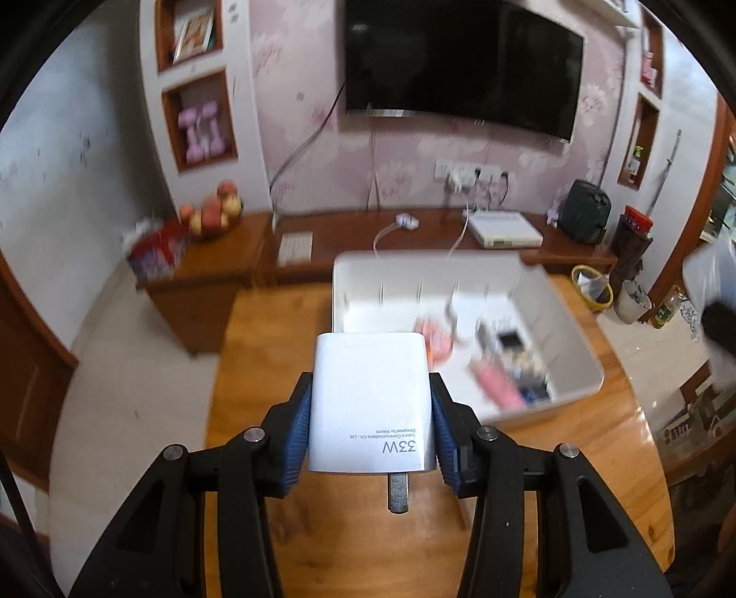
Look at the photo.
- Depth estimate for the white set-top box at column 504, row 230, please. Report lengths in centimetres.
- 105.5 cm or so.
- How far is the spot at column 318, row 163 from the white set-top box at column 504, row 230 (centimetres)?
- roughly 82.3 cm
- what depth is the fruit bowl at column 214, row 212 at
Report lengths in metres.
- About 0.838 m from the camera.
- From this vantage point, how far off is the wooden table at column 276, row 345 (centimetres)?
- I'd say 37.9 cm.
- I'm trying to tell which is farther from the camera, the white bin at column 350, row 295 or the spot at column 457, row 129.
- the spot at column 457, row 129
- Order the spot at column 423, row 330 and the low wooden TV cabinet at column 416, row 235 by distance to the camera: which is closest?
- I'd say the spot at column 423, row 330.
